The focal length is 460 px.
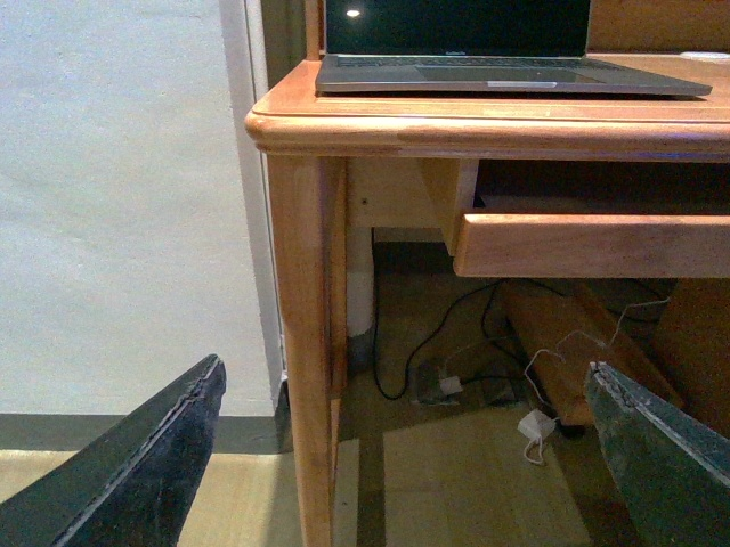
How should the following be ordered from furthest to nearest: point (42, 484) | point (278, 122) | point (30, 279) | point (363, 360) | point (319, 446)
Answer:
point (363, 360) > point (30, 279) > point (319, 446) > point (278, 122) > point (42, 484)

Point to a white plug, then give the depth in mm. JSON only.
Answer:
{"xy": [530, 427], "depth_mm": 1009}

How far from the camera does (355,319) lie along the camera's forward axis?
102.0 centimetres

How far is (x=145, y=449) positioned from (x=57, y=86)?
643 millimetres

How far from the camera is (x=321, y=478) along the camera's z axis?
0.514 m

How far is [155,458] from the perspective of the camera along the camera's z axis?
73mm

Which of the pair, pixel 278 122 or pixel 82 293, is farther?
pixel 82 293

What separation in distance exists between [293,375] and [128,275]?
1.334 ft

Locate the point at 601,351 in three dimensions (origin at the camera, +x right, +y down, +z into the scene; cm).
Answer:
(57.1, 17.2, 108.9)

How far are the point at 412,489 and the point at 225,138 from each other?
716 millimetres

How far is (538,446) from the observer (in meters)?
0.975

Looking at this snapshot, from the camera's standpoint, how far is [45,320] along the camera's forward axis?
732 millimetres

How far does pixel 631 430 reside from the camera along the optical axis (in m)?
0.085

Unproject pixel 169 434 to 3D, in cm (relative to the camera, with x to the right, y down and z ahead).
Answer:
(-3.3, 2.6, 7.6)

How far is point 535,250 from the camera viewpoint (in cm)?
31.7

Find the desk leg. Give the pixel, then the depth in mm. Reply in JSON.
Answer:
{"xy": [302, 343], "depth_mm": 407}

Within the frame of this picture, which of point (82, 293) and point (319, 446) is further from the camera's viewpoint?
point (82, 293)

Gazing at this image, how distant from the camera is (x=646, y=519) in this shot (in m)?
0.082

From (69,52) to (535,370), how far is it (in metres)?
1.104
